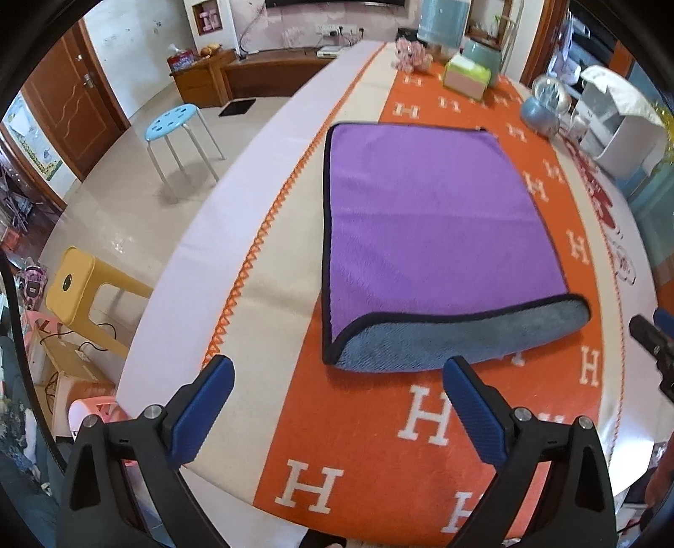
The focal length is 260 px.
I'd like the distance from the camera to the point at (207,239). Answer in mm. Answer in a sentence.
The picture puts the point at (207,239) at a depth of 257 millimeters.
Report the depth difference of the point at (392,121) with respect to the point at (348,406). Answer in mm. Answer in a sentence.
How much farther the point at (392,121) is than the point at (348,406) from the camera: 151 millimeters.
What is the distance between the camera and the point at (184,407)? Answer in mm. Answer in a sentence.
Along the camera's viewing axis, the point at (184,407) is 69 millimeters out.
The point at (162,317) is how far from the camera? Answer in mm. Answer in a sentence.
Looking through the camera, the point at (162,317) is about 222 millimeters away.
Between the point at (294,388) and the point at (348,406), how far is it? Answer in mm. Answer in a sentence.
The point at (294,388) lies at a distance from the point at (348,406) of about 46 millimeters.
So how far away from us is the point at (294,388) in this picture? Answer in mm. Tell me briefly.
The depth at the point at (294,388) is 197 millimeters.
